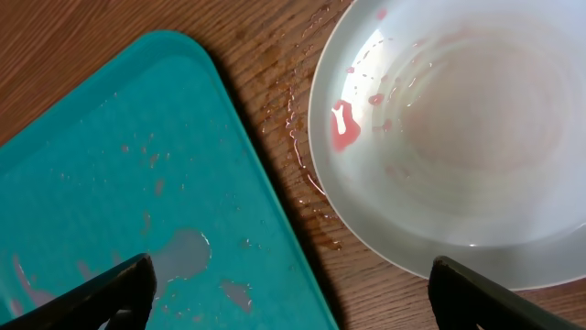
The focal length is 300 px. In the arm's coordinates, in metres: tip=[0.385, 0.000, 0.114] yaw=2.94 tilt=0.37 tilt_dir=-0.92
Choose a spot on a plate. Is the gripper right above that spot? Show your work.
Plate: pixel (449, 118)
Going straight down, the gripper lands at: (331, 196)
Offset right in the picture ≈ 0.064 m
Offset up in the picture ≈ 0.046 m
Picture right, in the arm's axes = (cos(yaw), sin(yaw)) = (cos(2.94), sin(2.94)) = (-0.980, 0.200)
Picture up, in the arm's axes = (-sin(yaw), cos(yaw)) = (-0.200, -0.980)
Move = offset right · picture right + offset up · picture up = 0.064 · (-0.980, 0.200) + 0.046 · (-0.200, -0.980) = (-0.072, -0.032) m
Target = tip + move = (0.385, 0.000) + (-0.072, -0.032) = (0.313, -0.032) m
Distance to move = √((-0.072)² + (-0.032)²) = 0.079 m
Lined up (within 0.02 m)? 0.079 ≥ 0.02, so no
